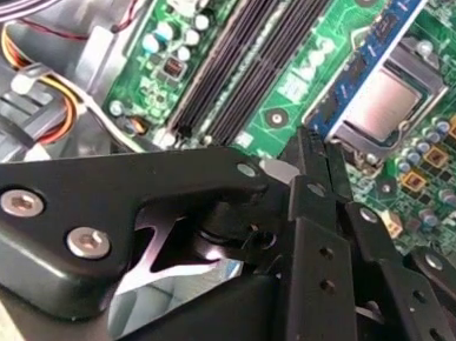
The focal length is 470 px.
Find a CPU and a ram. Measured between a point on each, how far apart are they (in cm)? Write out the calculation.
CPU: pixel (387, 106), depth ≈ 23.5 cm
Ram: pixel (394, 27), depth ≈ 17.4 cm
Offset across the image ≈ 2.2 cm
Depth offset = 23.5 - 17.4 = 6.1 cm
Distance = sqrt(offset across the image^2 + depth offset^2) = sqrt(2.2^2 + 6.1^2) = 6.5 cm
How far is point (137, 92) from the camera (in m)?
0.245
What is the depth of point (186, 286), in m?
0.305
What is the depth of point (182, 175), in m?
0.104
